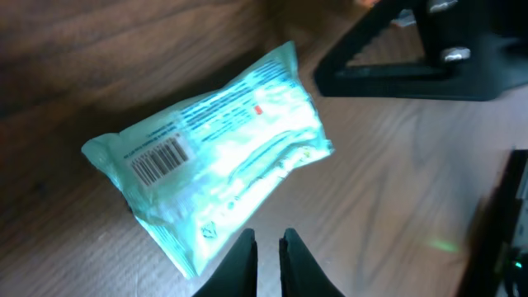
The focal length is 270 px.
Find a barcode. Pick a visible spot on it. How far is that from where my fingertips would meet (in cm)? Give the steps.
Where the fingertips would meet: pixel (263, 244), depth ≈ 9.5 cm
Barcode: pixel (162, 159), depth ≈ 12.6 cm
Forward = object depth − fingertip depth = 12.6 − 9.5 = 3.1 cm
Right of the fingertips ≈ -4.8 cm
Down from the fingertips ≈ -2.9 cm
Straight-line distance = √(forward² + right² + down²) = √(3.1² + (-4.8)² + (-2.9)²) = 6.4 cm
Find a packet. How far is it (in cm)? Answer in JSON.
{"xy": [196, 163], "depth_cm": 13.2}
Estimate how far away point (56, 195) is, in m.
0.121
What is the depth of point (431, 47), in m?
0.116
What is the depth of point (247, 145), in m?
0.145
